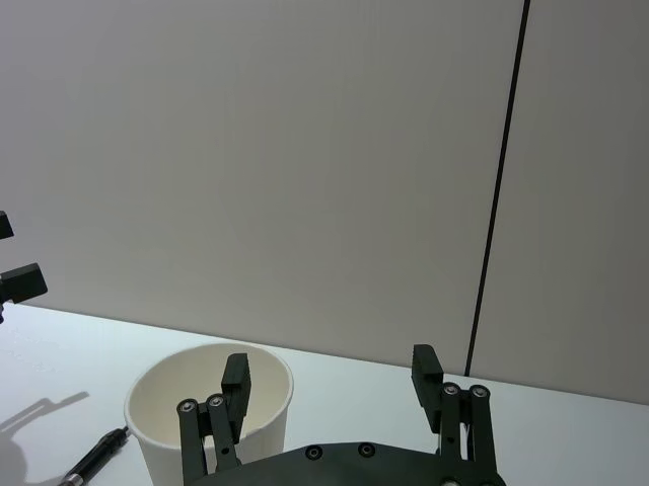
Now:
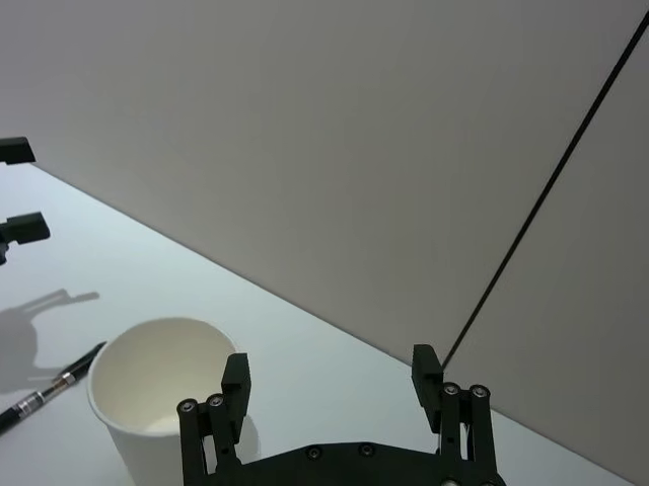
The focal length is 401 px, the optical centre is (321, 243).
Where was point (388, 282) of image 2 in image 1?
[393, 288]
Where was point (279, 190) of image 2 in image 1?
[264, 231]
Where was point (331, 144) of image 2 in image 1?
[306, 168]
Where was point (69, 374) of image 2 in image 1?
[75, 475]
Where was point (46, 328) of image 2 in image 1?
[31, 441]
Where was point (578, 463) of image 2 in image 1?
[635, 409]
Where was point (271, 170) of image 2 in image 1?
[252, 213]
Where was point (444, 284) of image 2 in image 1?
[446, 268]
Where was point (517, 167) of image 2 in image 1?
[476, 133]
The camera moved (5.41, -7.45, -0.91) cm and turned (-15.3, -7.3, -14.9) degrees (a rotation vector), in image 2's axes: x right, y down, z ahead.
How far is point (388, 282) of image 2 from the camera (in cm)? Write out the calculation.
Match in image 1: (393, 288)
Lens distortion: small
Without the rotation = (393, 288) rotated by (15.3, 7.3, 14.9) degrees = (446, 206)
Disparity in y = 206 − 282 = -76 px
Pixels from centre = 206 − 243 = -37 px
Depth = (focal length × move down − pixels from centre × move ahead) ÷ disparity = (401 × (-7.45) − (-37) × (-0.91)) ÷ (-76) = (-2987.45 − 33.67) ÷ (-76) = -3021.12 ÷ (-76) = 39.8 cm
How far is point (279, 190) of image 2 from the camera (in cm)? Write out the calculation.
Match in image 1: (264, 231)
Lens distortion: small
Without the rotation = (264, 231) rotated by (15.3, 7.3, 14.9) degrees = (333, 114)
Disparity in y = 114 − 190 = -76 px
Pixels from centre = 114 − 243 = -129 px
Depth = (focal length × move down − pixels from centre × move ahead) ÷ disparity = (401 × (-7.45) − (-129) × (-0.91)) ÷ (-76) = (-2987.45 − 117.39) ÷ (-76) = -3104.84 ÷ (-76) = 40.9 cm
